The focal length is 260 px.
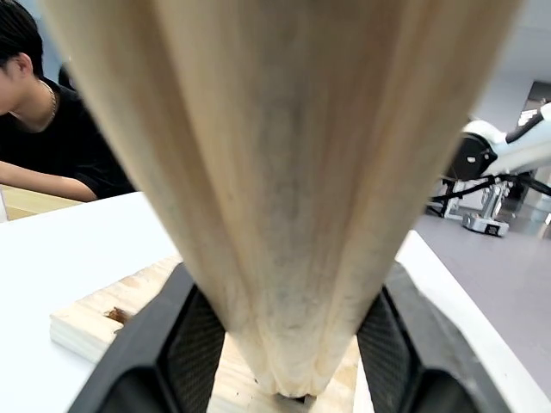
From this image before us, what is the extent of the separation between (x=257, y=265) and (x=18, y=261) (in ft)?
1.277

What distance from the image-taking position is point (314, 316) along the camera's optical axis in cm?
6.7

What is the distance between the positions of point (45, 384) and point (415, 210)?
0.846ft

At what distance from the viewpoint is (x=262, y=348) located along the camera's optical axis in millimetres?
84

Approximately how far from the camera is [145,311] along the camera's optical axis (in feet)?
0.199

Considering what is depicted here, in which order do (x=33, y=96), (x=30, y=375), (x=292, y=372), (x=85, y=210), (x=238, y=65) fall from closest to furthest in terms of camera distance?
(x=238, y=65), (x=292, y=372), (x=30, y=375), (x=85, y=210), (x=33, y=96)

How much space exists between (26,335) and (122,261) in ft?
0.439

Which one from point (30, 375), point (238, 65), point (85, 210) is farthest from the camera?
point (85, 210)

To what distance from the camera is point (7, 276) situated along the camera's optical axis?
0.271 metres

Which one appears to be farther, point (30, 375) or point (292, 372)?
point (30, 375)

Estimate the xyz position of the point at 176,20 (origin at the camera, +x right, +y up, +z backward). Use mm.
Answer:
(-13, 25, -31)

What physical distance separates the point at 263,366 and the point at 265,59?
0.312 feet

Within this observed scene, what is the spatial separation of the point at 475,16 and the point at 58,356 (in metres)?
0.291

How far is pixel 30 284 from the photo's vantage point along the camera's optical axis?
0.882 ft

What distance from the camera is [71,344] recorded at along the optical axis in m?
0.204

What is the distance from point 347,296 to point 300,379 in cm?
5.6

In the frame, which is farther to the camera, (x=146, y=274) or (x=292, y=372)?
(x=146, y=274)

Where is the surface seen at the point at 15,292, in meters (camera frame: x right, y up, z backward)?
(-0.267, -0.064, -0.254)

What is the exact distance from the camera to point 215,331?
74mm

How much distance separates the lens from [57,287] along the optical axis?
0.273 meters

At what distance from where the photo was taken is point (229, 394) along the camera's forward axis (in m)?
0.147

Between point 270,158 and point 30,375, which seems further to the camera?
point 30,375

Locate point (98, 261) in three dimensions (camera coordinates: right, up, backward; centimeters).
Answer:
(-23.2, -4.4, -32.6)
